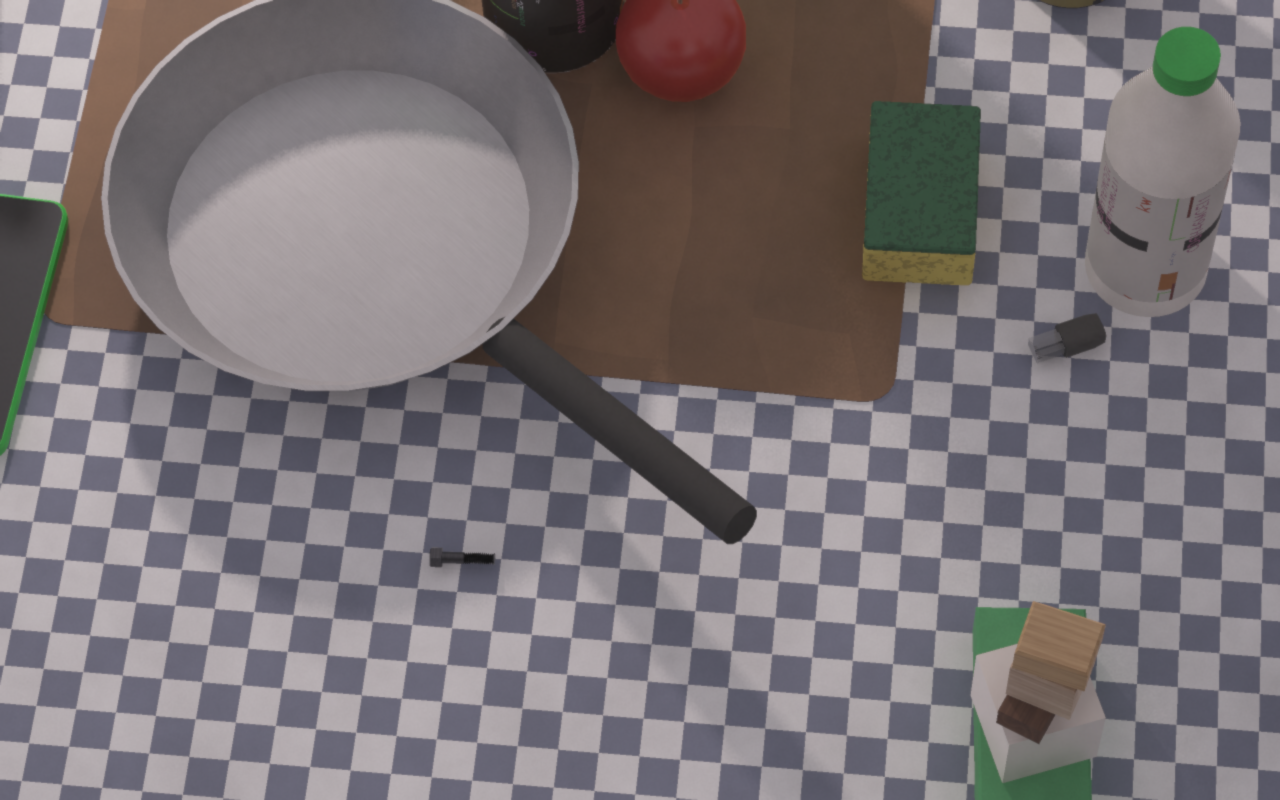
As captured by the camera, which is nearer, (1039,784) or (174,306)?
(1039,784)

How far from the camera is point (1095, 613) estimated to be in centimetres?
170.4

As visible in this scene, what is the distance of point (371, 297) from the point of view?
5.876 feet

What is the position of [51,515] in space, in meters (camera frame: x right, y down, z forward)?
(-0.290, 0.057, 1.743)

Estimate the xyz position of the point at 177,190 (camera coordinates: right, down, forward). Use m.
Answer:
(-0.239, -0.108, 1.824)

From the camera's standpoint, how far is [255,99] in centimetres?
184.9

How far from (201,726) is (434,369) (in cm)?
20.6

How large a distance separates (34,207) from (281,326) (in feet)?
0.484

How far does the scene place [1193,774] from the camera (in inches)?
65.49

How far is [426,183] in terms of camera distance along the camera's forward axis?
1.822 meters

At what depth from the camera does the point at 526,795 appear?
1.667m

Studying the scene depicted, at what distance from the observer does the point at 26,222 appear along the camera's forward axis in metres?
1.812

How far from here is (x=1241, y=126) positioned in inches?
72.08

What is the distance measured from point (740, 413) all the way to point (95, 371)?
326 millimetres

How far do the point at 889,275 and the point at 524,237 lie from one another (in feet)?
0.614

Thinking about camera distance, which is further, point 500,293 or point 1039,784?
point 500,293
